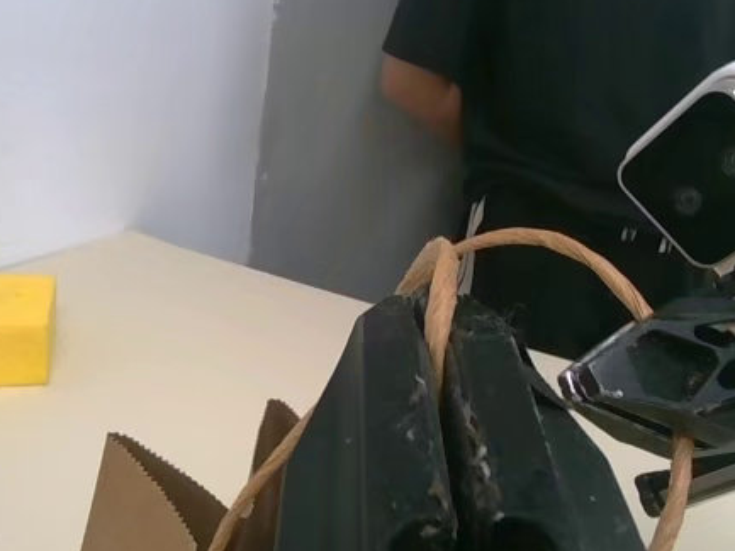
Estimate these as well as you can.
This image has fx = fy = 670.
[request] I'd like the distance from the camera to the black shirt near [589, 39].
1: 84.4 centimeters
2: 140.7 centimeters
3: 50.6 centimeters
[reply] 1: 84.4 centimeters
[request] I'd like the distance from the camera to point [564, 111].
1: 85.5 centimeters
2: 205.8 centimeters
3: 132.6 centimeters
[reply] 1: 85.5 centimeters
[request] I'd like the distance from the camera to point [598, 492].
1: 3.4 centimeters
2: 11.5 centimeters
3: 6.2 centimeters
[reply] 3: 6.2 centimeters
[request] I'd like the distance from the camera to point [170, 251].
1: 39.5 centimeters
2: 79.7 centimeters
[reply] 2: 79.7 centimeters
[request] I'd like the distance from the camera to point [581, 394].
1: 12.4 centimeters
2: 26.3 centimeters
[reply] 1: 12.4 centimeters
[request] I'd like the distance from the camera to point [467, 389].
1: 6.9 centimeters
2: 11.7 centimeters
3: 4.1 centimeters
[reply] 1: 6.9 centimeters
